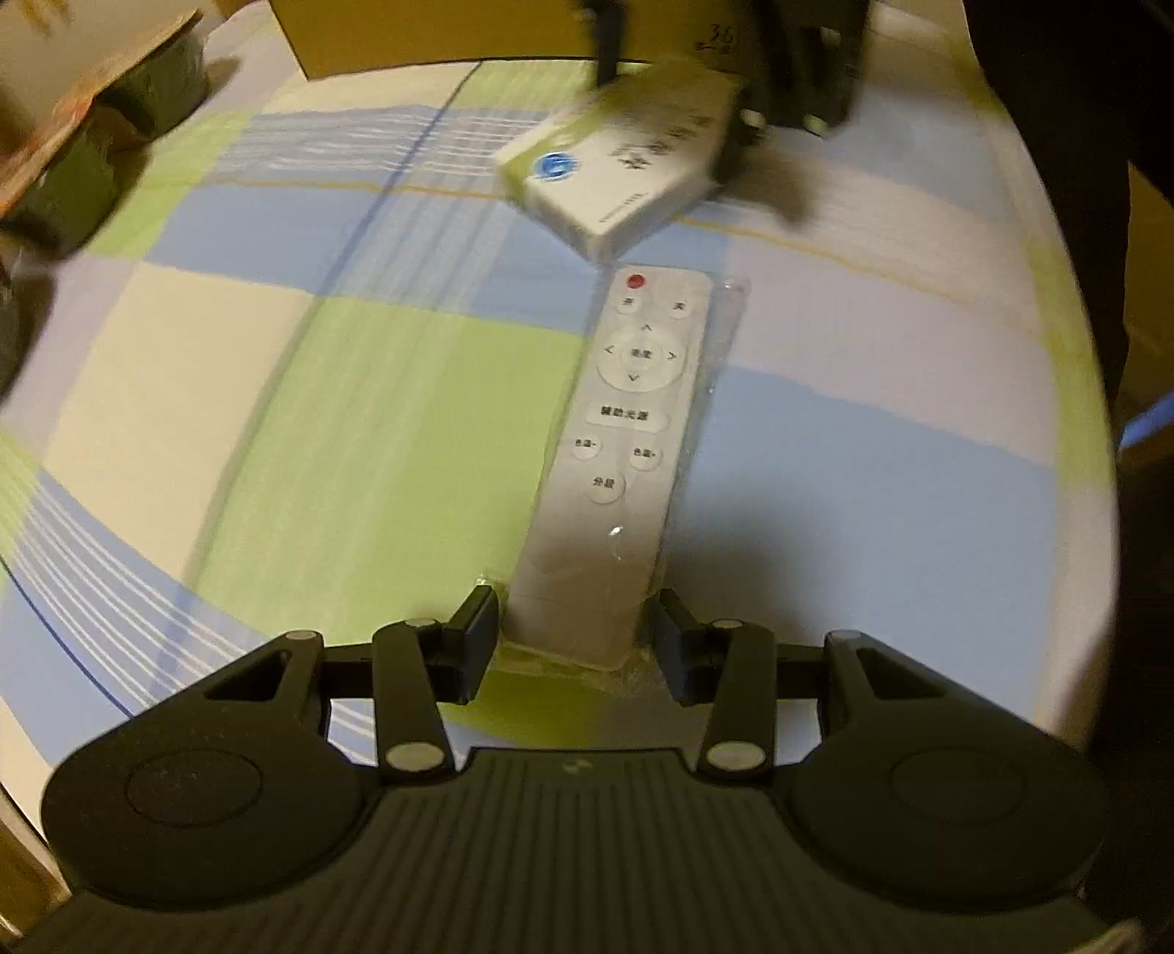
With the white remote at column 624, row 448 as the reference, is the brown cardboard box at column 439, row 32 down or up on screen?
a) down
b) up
b)
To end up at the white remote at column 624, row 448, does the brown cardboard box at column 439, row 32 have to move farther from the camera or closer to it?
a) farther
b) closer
b)
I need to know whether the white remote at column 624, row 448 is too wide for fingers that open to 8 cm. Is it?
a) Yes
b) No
b)
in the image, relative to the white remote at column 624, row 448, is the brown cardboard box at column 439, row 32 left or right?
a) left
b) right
a)
